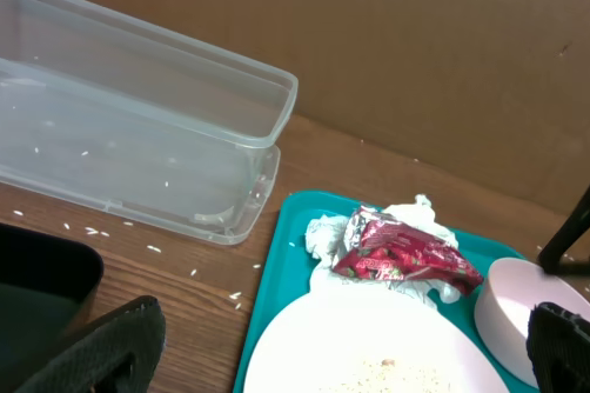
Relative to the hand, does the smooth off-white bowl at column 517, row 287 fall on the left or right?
Pretty sure it's right.
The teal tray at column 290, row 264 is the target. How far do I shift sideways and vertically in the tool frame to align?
The sideways and vertical offset from the gripper's axis to the teal tray at column 290, row 264 is 50 mm to the left and 137 mm down.
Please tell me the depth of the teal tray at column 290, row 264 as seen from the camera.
Roughly 332 mm.
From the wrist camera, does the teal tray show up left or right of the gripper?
Hmm, left.
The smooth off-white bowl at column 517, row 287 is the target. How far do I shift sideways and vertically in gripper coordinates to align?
Go 147 mm to the right and 155 mm down.
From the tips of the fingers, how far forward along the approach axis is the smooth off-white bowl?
About 186 mm, forward only.
